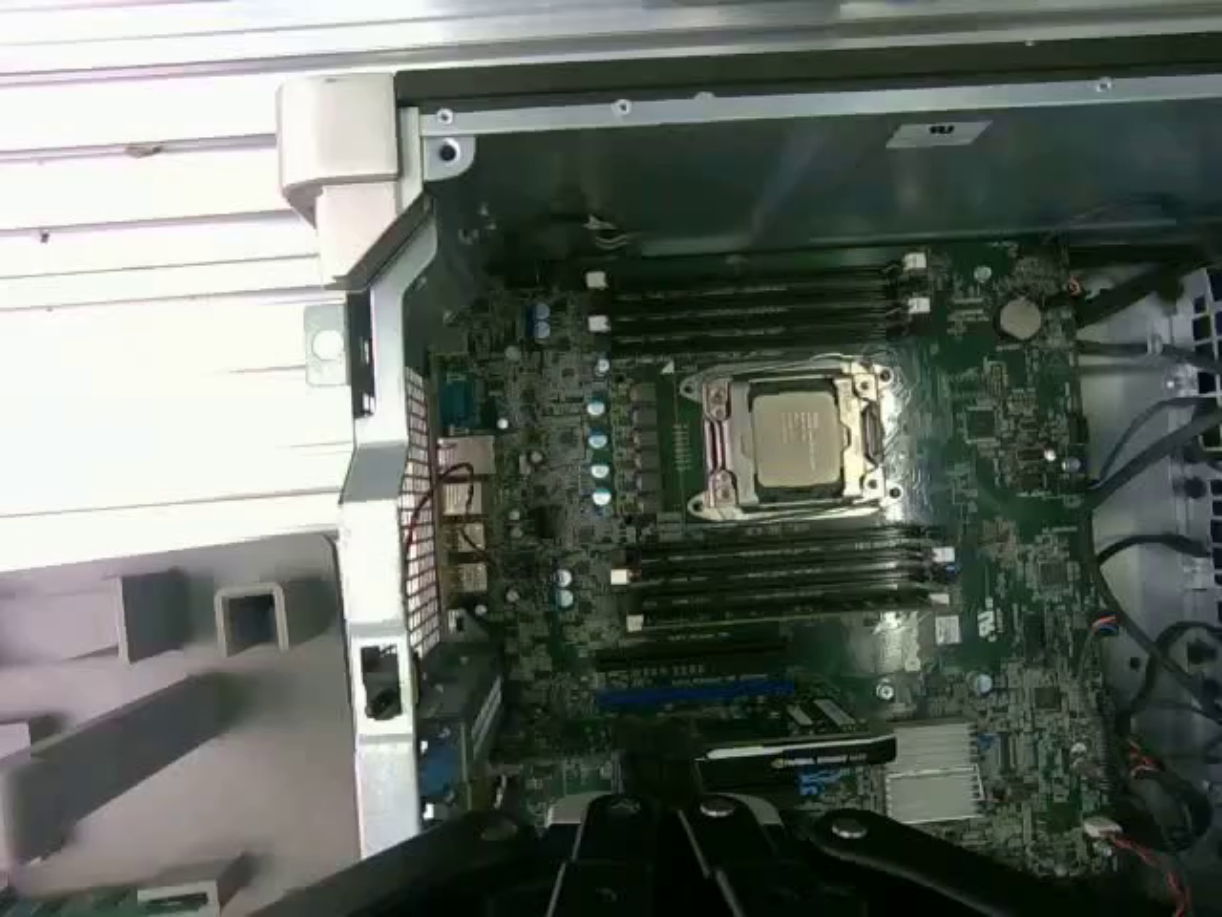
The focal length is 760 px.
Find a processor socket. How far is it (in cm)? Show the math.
Pixel: (791, 428)
Opposite edges: (706, 442), (883, 433)
Size in the image = sqrt((883 - 706)**2 + (442 - 433)**2) = 177 px
Actual size ~ 8.4 cm
Distance = focal length * actual size / size in the image = 760 * 8.4 / 177 = 36.1 cm
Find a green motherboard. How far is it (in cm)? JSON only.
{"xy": [881, 597], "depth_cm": 35.7}
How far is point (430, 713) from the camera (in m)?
0.244
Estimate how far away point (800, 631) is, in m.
0.358
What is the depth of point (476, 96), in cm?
21.0
